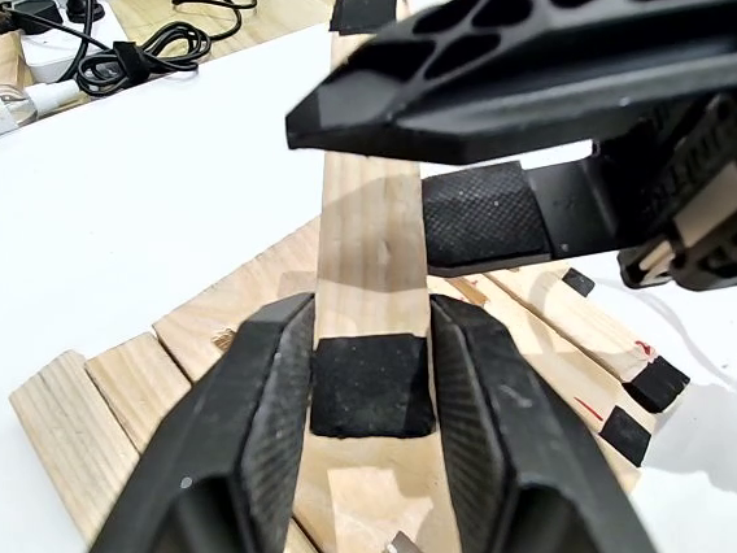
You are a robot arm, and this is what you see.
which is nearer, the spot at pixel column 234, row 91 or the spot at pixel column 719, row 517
spot at pixel column 719, row 517
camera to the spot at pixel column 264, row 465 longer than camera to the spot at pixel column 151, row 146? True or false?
False.
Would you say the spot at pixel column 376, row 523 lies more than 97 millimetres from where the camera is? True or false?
True.
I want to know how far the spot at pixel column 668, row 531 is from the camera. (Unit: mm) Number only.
198
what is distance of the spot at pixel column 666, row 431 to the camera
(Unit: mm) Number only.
227
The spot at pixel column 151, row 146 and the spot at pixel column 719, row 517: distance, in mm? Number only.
458
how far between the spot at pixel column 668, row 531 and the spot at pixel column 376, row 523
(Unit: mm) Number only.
156
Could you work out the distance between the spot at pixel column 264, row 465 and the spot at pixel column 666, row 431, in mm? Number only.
262
